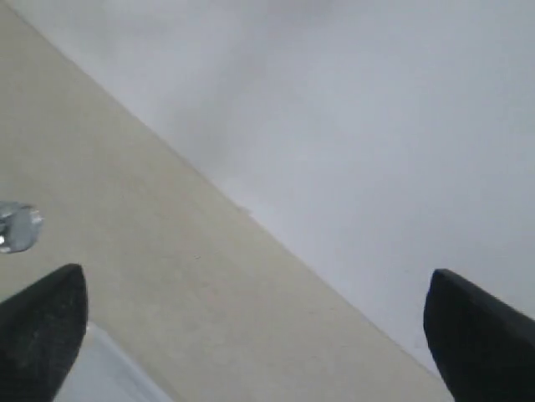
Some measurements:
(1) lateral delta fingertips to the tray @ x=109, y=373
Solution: left 13.5 centimetres
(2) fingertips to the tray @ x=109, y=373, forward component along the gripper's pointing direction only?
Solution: 18.6 centimetres
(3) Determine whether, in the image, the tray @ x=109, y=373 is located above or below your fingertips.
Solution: below
